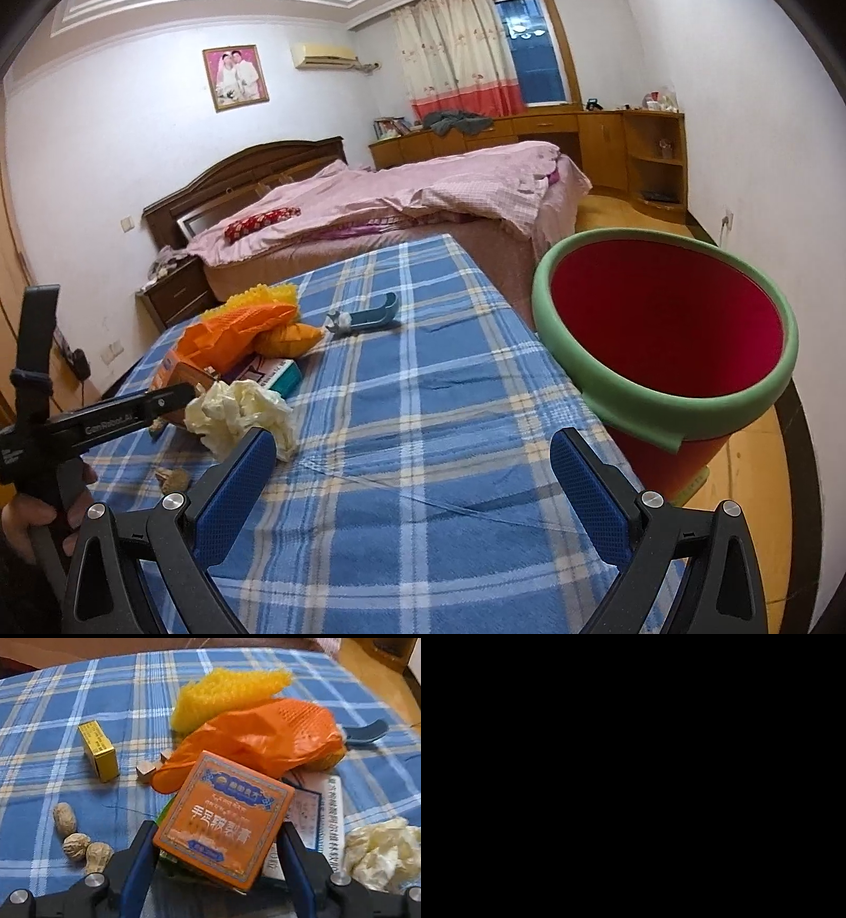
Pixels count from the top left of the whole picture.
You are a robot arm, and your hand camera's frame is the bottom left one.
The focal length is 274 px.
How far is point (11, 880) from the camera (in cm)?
12.0
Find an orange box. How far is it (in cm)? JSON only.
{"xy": [224, 819], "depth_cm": 10.5}
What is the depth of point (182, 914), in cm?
12.8
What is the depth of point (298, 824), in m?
0.154
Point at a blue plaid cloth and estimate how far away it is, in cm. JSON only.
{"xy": [3, 775], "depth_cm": 17.8}
